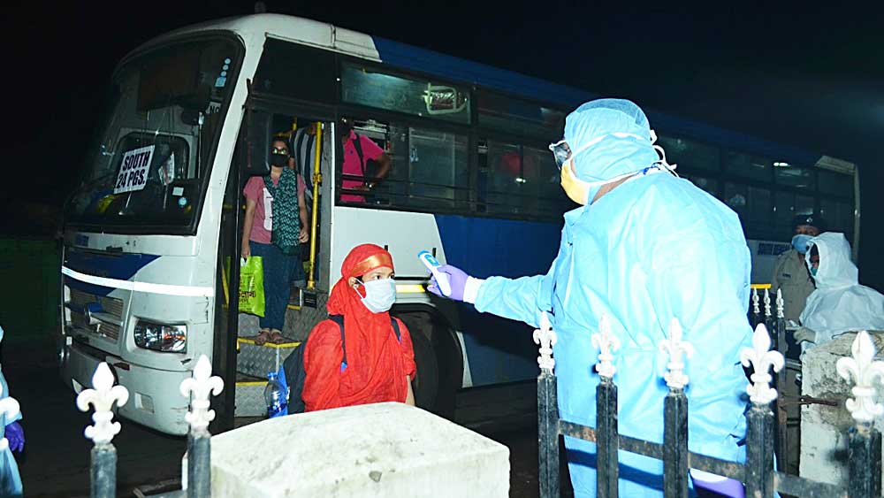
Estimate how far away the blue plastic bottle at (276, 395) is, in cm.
397.9
